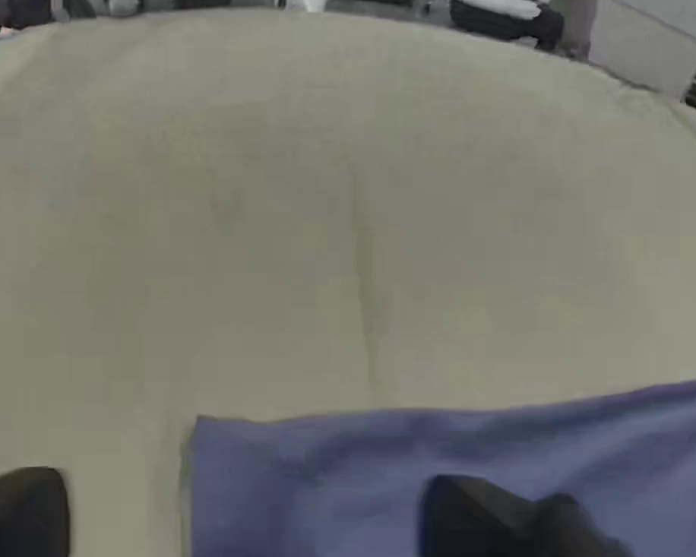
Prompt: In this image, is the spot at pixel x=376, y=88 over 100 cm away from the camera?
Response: no

